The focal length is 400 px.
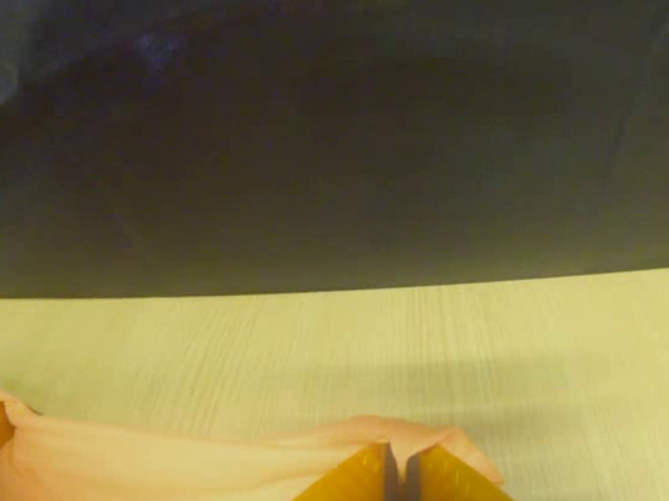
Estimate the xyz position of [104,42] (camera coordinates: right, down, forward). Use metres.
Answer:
(-0.127, -0.129, 0.157)

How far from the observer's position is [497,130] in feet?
0.61

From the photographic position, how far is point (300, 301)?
29.0 cm

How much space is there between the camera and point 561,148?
0.615 ft

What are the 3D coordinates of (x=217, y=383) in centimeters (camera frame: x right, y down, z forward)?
(-7.7, 9.2, 23.3)

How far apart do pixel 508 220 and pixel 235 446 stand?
0.22 m

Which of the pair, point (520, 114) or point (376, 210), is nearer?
point (520, 114)

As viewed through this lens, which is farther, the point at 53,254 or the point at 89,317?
the point at 89,317

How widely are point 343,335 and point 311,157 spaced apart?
0.426ft

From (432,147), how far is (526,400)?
0.16 meters

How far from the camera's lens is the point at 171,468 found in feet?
0.58

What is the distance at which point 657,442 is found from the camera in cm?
13.6

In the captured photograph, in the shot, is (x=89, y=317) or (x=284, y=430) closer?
(x=284, y=430)

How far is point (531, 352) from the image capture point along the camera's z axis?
21.5cm

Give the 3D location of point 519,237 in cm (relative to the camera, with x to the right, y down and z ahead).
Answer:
(11.7, -1.1, 23.7)

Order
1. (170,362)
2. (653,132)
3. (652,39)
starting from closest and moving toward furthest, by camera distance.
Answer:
(652,39)
(653,132)
(170,362)

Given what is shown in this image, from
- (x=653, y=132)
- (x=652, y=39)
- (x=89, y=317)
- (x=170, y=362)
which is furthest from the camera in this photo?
(x=89, y=317)

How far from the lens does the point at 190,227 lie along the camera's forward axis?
249mm

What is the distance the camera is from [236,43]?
0.536ft

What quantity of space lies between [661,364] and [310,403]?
0.22m

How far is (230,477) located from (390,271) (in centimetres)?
17.7

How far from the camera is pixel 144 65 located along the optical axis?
16.9 cm

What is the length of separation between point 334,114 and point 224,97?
57 mm
